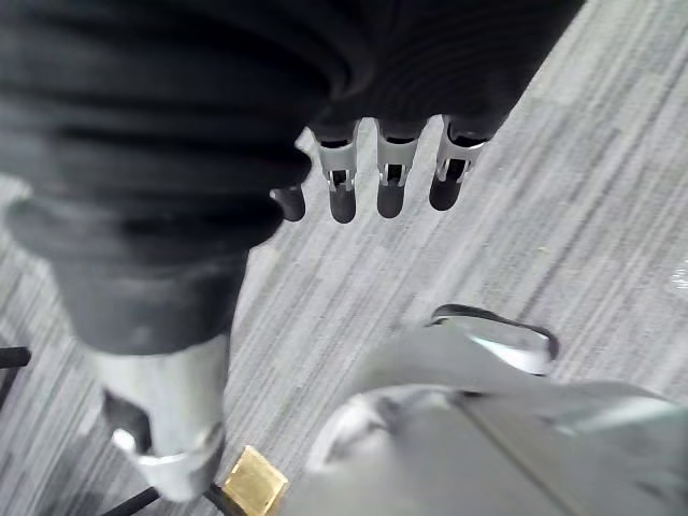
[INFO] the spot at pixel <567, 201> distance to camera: 525 millimetres
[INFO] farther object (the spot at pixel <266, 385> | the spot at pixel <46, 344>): the spot at pixel <46, 344>
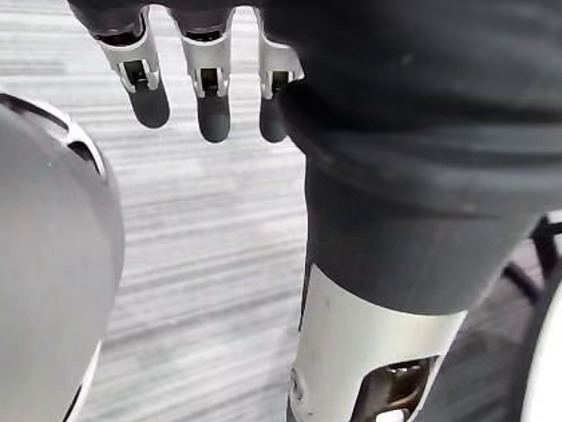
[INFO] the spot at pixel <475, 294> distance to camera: 78 millimetres
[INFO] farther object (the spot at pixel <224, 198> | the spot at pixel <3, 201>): the spot at pixel <224, 198>
